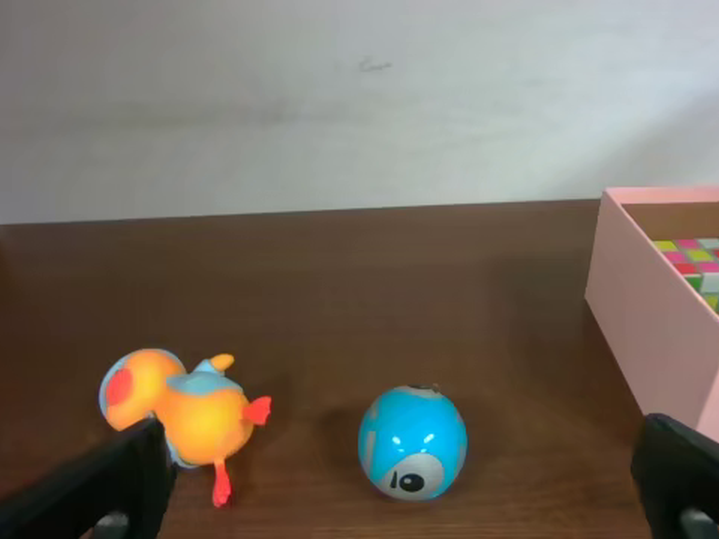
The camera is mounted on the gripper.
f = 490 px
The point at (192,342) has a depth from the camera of 16 in.
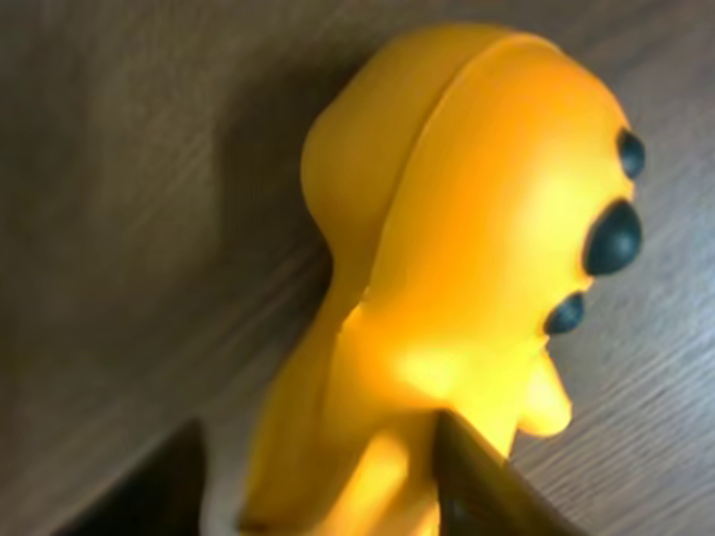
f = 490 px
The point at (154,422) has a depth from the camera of 6 in.
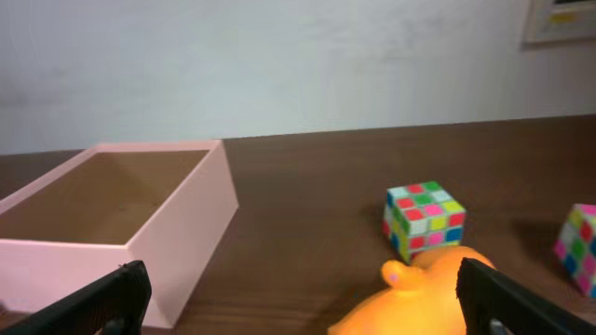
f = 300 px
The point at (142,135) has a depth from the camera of 26 in.
